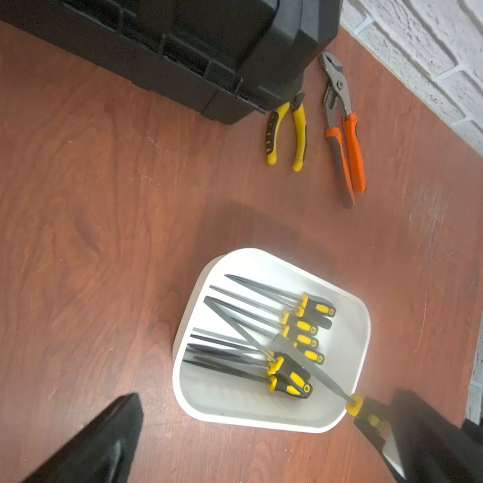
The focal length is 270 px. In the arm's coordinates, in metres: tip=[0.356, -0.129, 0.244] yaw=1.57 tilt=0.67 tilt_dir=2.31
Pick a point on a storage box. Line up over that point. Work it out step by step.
Storage box: pixel (219, 398)
Going straight down, the gripper lands at: (159, 291)
Error right in the picture: about 0.055 m
Error up in the picture: about -0.110 m
Picture right, in the arm's axes = (cos(yaw), sin(yaw)) = (cos(1.57), sin(1.57)) = (0.001, 1.000)
Picture up, in the arm's axes = (-sin(yaw), cos(yaw)) = (-1.000, 0.001)
Move = error right * picture right + error up * picture up = 0.055 * (0.001, 1.000) + (-0.110) * (-1.000, 0.001) = (0.110, 0.055) m
Target = tip + move = (0.356, -0.129) + (0.110, 0.055) = (0.466, -0.074) m
Distance to move = sqrt(0.110^2 + 0.055^2) = 0.123 m
Lined up before the move (within 0.02 m)? 0.123 >= 0.02, so no
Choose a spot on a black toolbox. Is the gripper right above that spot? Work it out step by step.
Black toolbox: pixel (224, 56)
Going straight down, the gripper lands at: (159, 291)
Error right in the picture: about 0.029 m
Error up in the picture: about 0.181 m
Picture right, in the arm's axes = (cos(yaw), sin(yaw)) = (cos(1.57), sin(1.57)) = (0.001, 1.000)
Picture up, in the arm's axes = (-sin(yaw), cos(yaw)) = (-1.000, 0.001)
Move = error right * picture right + error up * picture up = 0.029 * (0.001, 1.000) + 0.181 * (-1.000, 0.001) = (-0.181, 0.029) m
Target = tip + move = (0.356, -0.129) + (-0.181, 0.029) = (0.175, -0.100) m
Distance to move = sqrt((-0.181)^2 + 0.029^2) = 0.183 m
Lined up (within 0.02 m)? 0.183 >= 0.02, so no
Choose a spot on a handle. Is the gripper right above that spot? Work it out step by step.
Handle: pixel (350, 124)
Going straight down, the gripper lands at: (159, 291)
Error right in the picture: about 0.265 m
Error up in the picture: about 0.212 m
Picture right, in the arm's axes = (cos(yaw), sin(yaw)) = (cos(1.57), sin(1.57)) = (0.001, 1.000)
Picture up, in the arm's axes = (-sin(yaw), cos(yaw)) = (-1.000, 0.001)
Move = error right * picture right + error up * picture up = 0.265 * (0.001, 1.000) + 0.212 * (-1.000, 0.001) = (-0.212, 0.265) m
Target = tip + move = (0.356, -0.129) + (-0.212, 0.265) = (0.144, 0.136) m
Distance to move = sqrt((-0.212)^2 + 0.265^2) = 0.339 m
Lined up (within 0.02 m)? 0.339 >= 0.02, so no
